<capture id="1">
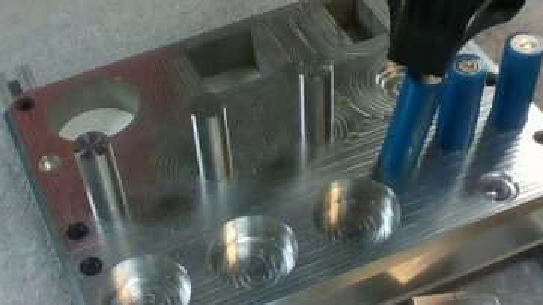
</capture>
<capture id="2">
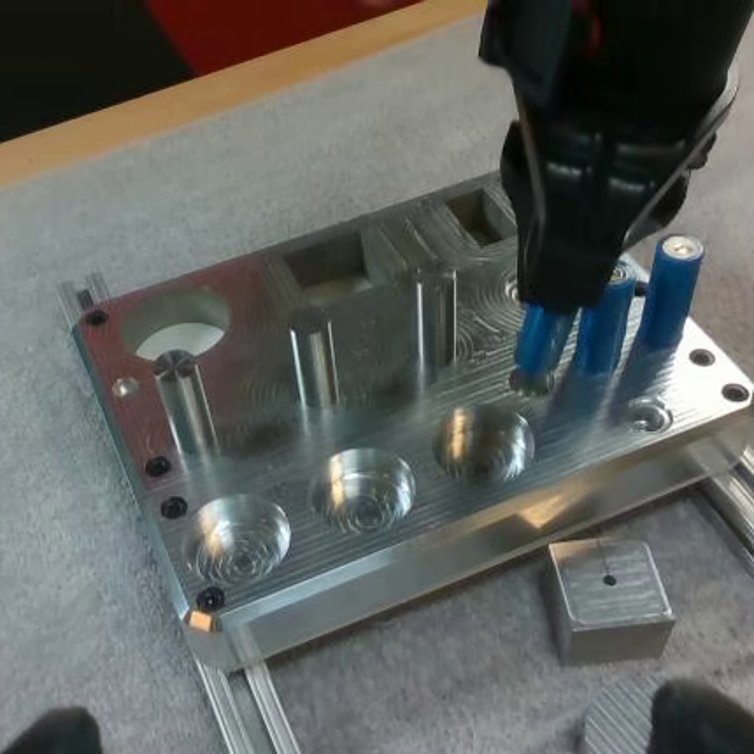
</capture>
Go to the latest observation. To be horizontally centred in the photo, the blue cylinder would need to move left.
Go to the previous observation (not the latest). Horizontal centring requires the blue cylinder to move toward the left.
